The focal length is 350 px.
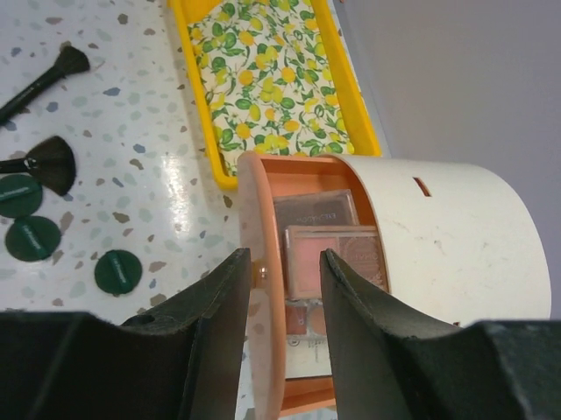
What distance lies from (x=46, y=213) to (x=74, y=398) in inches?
17.47

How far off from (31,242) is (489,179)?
473 mm

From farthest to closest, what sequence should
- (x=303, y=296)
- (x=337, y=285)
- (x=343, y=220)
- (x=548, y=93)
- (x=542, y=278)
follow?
(x=548, y=93), (x=542, y=278), (x=343, y=220), (x=303, y=296), (x=337, y=285)

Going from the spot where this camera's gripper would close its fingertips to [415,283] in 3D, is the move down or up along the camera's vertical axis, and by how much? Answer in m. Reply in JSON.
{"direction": "down", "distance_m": 0.029}

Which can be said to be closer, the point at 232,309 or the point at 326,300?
the point at 232,309

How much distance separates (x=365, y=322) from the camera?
73 mm

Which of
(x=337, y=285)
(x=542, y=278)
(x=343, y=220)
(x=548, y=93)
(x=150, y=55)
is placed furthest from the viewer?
(x=150, y=55)

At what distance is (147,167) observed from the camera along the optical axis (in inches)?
17.66

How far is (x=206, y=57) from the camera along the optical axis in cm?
46.0

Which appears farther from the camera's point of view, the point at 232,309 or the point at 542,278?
the point at 542,278

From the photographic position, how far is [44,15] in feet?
1.50

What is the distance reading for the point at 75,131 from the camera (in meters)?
0.43

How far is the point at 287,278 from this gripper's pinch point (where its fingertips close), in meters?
0.07

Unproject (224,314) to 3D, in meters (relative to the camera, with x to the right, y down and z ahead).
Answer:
(-0.016, 0.026, 0.090)

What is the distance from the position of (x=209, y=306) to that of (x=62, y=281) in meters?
0.38

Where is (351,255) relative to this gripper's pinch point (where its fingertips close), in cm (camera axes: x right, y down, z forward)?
(4.4, 0.9, 8.1)

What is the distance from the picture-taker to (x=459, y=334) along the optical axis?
3.6 cm

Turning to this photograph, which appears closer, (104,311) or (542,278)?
(542,278)

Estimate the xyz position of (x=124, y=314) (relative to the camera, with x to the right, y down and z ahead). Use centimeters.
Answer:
(-18.8, 11.4, 39.3)

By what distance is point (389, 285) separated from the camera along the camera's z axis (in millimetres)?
227

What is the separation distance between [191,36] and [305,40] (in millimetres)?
179

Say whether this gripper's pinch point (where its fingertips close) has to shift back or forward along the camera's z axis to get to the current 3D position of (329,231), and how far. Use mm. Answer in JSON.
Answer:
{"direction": "forward", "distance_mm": 82}

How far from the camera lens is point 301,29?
553 millimetres

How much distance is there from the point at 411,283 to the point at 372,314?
0.17 meters

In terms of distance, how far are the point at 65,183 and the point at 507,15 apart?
549 mm

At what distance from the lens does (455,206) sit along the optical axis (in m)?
0.27

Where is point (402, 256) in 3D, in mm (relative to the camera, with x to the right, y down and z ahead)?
(79, 28, 235)
